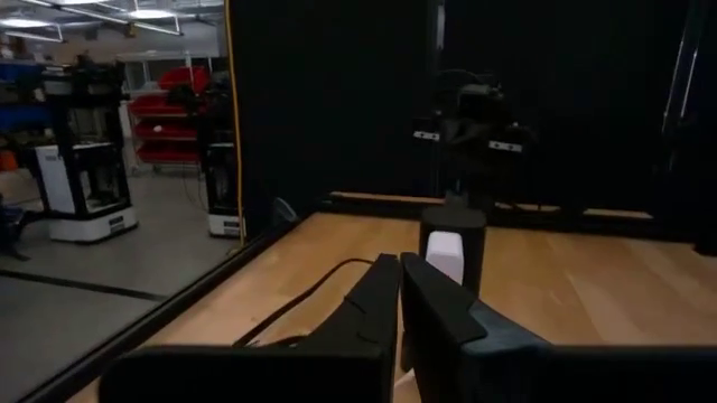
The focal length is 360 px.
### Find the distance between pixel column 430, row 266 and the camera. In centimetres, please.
It's roughly 9.3 centimeters from the lens.

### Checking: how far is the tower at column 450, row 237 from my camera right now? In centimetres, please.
Roughly 29.9 centimeters.

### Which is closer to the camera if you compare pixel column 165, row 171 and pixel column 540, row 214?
Looks like pixel column 540, row 214.

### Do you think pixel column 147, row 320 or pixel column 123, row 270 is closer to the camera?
Pretty sure it's pixel column 147, row 320.

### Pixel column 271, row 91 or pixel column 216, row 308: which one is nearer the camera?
Looks like pixel column 216, row 308.

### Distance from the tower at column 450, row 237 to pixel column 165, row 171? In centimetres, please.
They're about 564.8 centimeters apart.

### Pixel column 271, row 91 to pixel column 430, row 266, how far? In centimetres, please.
About 148.2 centimeters apart.

